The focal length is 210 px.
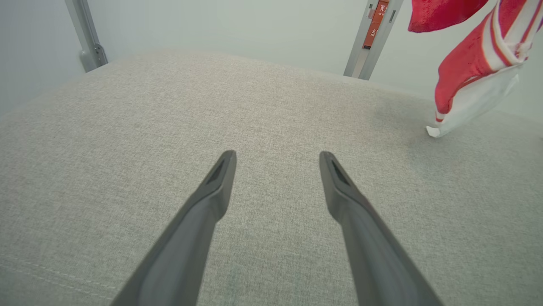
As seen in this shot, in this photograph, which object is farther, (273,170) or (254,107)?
(254,107)

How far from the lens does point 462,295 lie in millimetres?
156

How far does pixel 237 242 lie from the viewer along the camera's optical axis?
0.17m

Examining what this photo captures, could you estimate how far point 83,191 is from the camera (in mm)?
178

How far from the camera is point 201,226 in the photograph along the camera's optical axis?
0.07 m

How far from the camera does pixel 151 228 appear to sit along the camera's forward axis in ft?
0.54

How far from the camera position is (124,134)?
0.23m

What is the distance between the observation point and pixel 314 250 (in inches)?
6.64

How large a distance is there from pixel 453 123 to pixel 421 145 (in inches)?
1.74

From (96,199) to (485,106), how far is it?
1.346 ft

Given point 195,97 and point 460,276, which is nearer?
point 460,276

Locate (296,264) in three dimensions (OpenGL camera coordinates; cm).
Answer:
(1.9, -9.4, -16.1)

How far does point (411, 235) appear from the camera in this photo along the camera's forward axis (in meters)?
0.18

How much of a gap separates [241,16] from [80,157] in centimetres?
66.9

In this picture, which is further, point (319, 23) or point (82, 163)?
point (319, 23)

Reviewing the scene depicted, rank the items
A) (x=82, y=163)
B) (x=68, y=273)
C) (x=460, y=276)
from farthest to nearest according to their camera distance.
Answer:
(x=82, y=163)
(x=460, y=276)
(x=68, y=273)

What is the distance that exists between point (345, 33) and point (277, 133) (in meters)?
0.61

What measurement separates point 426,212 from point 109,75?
482 mm

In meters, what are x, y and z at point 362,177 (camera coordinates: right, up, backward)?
(0.097, -0.036, -0.222)

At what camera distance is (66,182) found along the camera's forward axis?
18.1 centimetres

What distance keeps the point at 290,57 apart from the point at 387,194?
0.66 m

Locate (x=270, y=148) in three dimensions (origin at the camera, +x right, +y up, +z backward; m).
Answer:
(-0.002, -0.005, -0.237)

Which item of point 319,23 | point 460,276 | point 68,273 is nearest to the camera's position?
point 68,273
